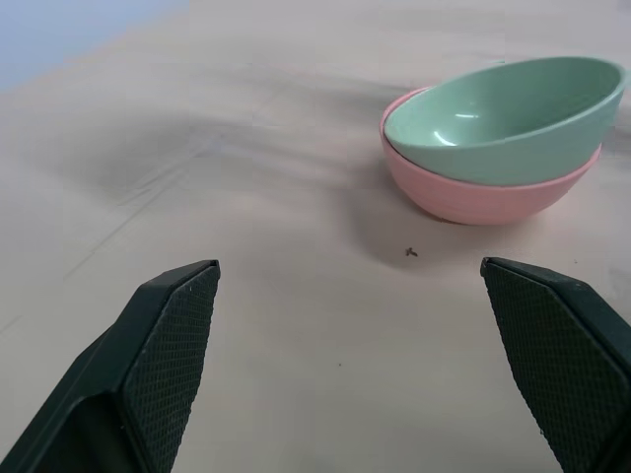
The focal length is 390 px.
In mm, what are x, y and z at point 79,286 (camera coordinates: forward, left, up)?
(253, 155, -32)

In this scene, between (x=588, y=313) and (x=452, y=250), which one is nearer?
(x=588, y=313)

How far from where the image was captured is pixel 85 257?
27.2 centimetres

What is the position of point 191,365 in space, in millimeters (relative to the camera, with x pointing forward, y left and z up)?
(80, 26, -26)

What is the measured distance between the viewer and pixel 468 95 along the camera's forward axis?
280mm

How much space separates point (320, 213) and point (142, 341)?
21.6 centimetres

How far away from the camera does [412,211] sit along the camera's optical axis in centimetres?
26.4

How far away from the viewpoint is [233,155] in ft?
1.127

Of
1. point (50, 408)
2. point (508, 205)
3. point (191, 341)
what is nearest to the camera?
point (50, 408)

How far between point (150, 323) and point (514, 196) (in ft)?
0.670

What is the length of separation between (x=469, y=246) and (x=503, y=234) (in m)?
0.024

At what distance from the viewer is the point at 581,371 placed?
65 millimetres

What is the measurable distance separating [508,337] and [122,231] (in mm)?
275

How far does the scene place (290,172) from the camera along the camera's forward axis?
0.313 m

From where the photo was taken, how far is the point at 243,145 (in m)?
0.352

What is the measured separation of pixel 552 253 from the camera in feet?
0.738

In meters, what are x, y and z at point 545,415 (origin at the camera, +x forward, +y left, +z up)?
(0.074, -0.044, -0.034)

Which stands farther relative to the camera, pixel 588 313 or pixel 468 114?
pixel 468 114

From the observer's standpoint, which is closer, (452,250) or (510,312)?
(510,312)

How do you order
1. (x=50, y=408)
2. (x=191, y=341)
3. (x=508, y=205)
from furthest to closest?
(x=508, y=205) > (x=191, y=341) > (x=50, y=408)

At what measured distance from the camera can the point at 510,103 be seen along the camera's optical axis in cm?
27.1

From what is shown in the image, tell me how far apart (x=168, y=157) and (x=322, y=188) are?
0.158 m
